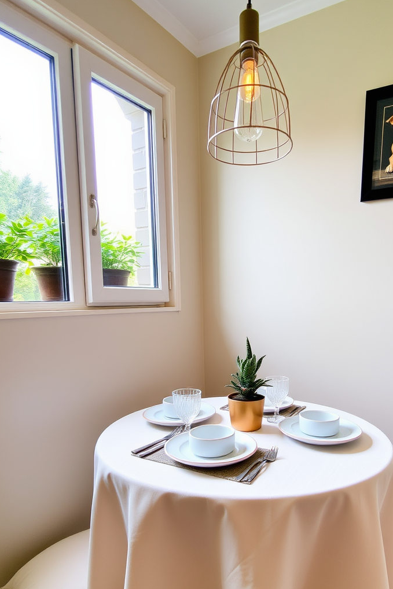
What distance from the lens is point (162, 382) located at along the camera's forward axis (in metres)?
1.81

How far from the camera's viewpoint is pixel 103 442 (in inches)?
41.0

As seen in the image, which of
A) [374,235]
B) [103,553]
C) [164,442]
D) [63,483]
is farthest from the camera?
[374,235]

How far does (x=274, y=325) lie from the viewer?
1.86m

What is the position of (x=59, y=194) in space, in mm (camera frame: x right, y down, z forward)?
(-529, -382, 1512)

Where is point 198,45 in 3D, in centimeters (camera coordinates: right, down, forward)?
(3, -136, 215)

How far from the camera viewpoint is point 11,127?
141 centimetres

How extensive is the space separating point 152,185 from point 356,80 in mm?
1068

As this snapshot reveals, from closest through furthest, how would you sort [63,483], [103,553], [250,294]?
[103,553], [63,483], [250,294]

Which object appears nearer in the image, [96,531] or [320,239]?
[96,531]

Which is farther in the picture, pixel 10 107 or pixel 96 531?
pixel 10 107

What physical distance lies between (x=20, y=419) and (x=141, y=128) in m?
1.46

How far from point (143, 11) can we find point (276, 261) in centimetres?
132

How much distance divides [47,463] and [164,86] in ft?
5.97

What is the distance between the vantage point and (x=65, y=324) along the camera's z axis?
1391mm

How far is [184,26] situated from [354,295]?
1648mm

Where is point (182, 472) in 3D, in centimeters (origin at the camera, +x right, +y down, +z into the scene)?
(-3, 44, 83)

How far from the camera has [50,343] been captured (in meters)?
1.33

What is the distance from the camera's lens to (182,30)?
2030mm

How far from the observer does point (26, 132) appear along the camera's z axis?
145 centimetres

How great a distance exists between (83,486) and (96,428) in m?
0.23

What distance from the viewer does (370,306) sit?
62.4 inches
